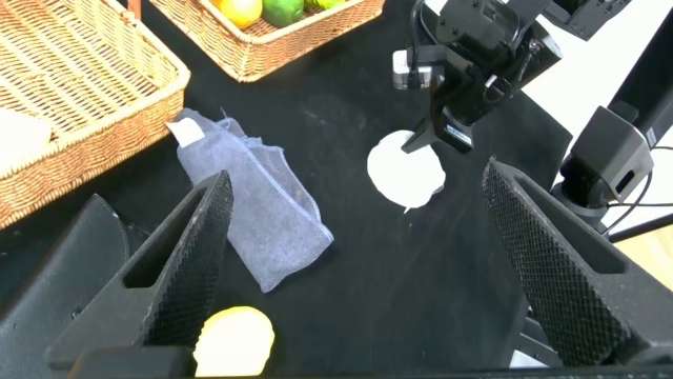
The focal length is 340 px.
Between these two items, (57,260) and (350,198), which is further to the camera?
(350,198)

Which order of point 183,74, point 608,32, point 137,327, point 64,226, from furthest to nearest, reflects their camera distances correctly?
point 608,32, point 183,74, point 64,226, point 137,327

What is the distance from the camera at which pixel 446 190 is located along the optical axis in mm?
493

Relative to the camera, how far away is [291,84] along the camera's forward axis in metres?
0.481

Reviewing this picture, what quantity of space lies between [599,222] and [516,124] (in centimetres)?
22.2

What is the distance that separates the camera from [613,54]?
0.646 meters

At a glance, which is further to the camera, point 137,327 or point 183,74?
point 183,74

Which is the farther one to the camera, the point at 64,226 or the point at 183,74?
the point at 183,74

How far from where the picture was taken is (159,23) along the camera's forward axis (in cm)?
44.4

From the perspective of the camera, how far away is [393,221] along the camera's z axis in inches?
16.87

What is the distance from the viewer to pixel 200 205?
0.313ft

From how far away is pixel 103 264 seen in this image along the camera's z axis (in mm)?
263

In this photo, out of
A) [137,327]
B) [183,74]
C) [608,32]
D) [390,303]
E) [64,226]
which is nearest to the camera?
[137,327]

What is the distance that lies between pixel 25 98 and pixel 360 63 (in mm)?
438

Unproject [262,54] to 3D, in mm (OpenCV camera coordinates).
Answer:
(-85, -170, 430)

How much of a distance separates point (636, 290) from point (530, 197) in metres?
0.034

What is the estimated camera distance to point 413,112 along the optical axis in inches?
21.91

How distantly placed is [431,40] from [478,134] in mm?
228

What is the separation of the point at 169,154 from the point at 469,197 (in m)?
0.408

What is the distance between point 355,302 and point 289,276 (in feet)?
0.249

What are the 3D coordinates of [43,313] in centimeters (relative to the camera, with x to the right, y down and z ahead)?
(-19.6, 8.5, 23.1)

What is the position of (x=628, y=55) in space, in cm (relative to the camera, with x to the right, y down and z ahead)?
(56.5, -25.2, 63.7)

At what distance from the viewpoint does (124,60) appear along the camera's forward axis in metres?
0.383
